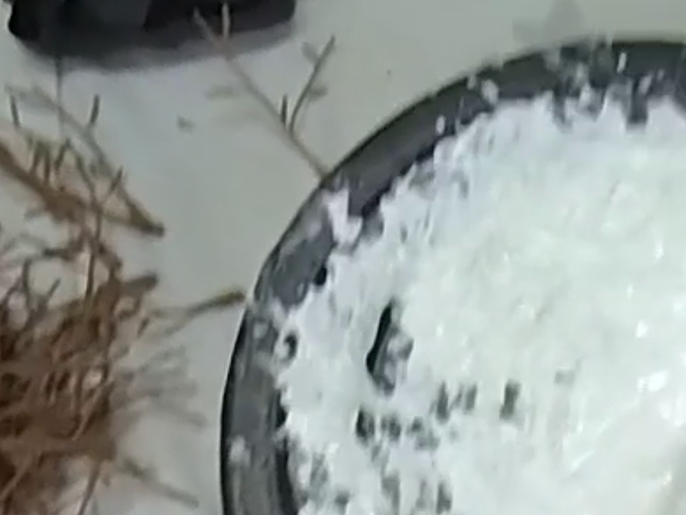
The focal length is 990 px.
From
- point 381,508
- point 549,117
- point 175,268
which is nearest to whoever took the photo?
point 381,508

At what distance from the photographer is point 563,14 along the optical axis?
40.2 cm

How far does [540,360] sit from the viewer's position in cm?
32.4

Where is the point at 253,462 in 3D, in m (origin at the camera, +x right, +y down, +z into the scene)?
(-0.028, 0.065, 0.319)

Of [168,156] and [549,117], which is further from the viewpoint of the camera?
[168,156]

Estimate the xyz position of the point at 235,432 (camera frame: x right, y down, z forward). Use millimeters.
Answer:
(-34, 56, 323)

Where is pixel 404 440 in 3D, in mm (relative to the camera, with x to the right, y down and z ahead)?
(21, 60, 327)

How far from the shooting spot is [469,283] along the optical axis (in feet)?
1.094

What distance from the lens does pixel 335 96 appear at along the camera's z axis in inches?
15.73

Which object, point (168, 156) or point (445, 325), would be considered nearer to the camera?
point (445, 325)

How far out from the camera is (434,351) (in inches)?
13.09

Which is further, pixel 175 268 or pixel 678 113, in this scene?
pixel 175 268

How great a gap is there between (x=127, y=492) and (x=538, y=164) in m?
0.184

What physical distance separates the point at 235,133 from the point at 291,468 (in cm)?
14.5

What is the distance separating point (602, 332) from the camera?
322mm

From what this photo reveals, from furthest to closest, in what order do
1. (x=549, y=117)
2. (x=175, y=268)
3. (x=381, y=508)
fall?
(x=175, y=268), (x=549, y=117), (x=381, y=508)

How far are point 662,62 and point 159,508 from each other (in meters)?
0.236

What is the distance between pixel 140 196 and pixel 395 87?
10.8 centimetres

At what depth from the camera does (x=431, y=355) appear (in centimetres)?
33.3

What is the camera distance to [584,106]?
13.45 inches

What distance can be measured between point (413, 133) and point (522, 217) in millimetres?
49

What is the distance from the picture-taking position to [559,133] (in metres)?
0.341

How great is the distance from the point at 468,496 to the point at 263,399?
73mm
